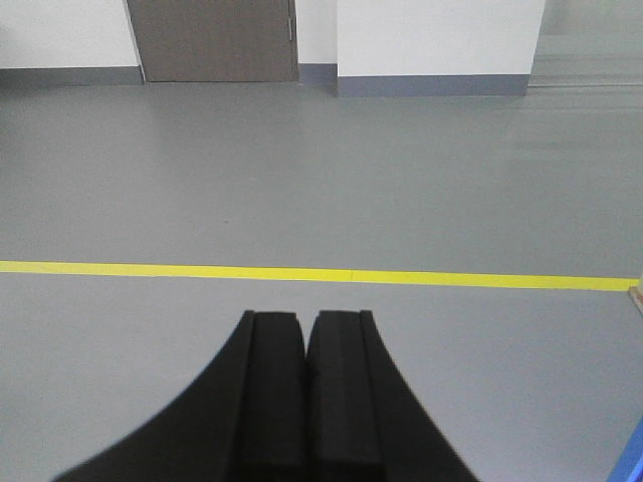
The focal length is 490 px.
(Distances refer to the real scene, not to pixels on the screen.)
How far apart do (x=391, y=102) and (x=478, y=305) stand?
4.752 ft

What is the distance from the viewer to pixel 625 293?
133.0 centimetres

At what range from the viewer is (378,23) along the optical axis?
241.5 cm

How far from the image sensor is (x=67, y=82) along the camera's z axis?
118.70 inches

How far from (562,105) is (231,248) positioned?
1.75m

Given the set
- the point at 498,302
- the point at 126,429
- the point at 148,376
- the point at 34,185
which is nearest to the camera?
the point at 126,429

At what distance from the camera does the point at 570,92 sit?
2.48m

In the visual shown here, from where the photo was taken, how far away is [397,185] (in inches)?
73.30

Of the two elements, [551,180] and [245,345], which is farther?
[551,180]

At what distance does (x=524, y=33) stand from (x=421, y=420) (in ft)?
8.66

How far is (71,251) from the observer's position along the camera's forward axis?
5.345 feet

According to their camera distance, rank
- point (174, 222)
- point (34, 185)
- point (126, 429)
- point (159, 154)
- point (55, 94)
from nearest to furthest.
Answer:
1. point (126, 429)
2. point (174, 222)
3. point (34, 185)
4. point (159, 154)
5. point (55, 94)

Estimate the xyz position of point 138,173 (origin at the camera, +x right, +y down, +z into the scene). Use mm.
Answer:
(-704, -186, 2057)

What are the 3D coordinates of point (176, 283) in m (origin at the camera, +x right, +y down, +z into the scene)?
(-0.389, 0.192, 1.462)

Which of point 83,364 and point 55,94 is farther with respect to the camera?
point 55,94

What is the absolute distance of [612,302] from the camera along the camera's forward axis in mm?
1302

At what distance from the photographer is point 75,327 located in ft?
4.38

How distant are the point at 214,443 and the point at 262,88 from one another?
9.290 feet

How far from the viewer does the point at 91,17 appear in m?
2.78

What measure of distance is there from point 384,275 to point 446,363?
338mm

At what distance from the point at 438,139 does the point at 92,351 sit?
1.58 m

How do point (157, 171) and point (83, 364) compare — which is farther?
point (157, 171)

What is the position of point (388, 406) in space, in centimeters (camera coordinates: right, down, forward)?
(1.5, 3.7, 9.7)
